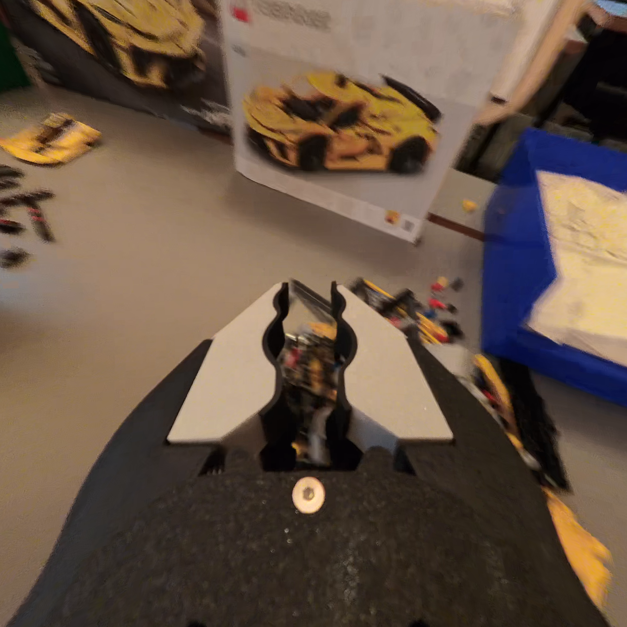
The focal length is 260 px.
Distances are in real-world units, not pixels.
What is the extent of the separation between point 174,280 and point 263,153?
0.669 feet

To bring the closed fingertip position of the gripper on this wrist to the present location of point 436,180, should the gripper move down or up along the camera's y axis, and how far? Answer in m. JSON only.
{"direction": "up", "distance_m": 0.130}

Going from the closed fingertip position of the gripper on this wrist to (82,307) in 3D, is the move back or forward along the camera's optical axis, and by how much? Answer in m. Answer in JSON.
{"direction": "forward", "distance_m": 0.083}

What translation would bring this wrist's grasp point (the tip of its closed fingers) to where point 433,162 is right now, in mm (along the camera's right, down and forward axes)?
(127, -145, 125)

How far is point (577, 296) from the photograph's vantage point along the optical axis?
0.224 meters

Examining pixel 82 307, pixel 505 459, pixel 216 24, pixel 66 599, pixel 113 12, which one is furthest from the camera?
pixel 113 12

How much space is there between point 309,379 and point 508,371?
18.2 centimetres

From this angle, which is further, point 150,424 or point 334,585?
point 150,424

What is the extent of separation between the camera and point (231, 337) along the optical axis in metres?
0.095

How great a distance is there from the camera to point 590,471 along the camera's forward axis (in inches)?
8.06

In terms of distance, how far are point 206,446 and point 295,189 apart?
1.167 ft

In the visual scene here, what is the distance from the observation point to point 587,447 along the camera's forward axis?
0.215 m

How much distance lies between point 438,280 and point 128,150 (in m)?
0.464

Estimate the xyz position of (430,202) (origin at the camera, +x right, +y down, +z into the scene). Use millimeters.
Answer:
(135, -128, 303)

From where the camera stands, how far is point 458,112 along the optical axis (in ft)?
0.800

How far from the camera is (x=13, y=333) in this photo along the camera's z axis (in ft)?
0.708

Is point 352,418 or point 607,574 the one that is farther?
point 607,574

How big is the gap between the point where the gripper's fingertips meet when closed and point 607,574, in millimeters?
265

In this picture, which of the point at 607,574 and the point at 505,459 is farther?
the point at 607,574

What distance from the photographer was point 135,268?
26.7 centimetres

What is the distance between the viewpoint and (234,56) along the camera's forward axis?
0.280 metres

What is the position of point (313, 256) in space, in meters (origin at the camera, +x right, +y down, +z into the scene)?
(0.000, -0.066, 0.304)

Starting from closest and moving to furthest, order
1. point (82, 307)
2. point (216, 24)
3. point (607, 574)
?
point (607, 574) → point (82, 307) → point (216, 24)

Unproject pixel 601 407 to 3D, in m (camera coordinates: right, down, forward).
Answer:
(0.258, 0.085, 0.236)

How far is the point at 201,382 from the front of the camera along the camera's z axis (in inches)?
3.06

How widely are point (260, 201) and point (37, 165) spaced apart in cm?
28.8

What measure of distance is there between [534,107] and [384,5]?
242.5 cm
